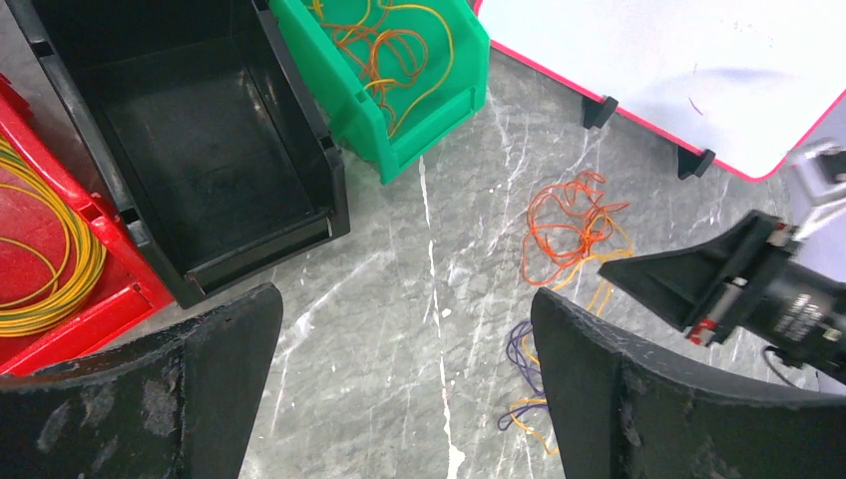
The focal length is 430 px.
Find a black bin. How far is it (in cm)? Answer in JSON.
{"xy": [172, 70], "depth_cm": 29.9}
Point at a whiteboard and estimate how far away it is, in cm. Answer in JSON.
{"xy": [720, 70], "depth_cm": 43.9}
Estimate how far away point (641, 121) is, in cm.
45.9
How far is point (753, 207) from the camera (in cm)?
58.7
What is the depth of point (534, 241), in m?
0.42
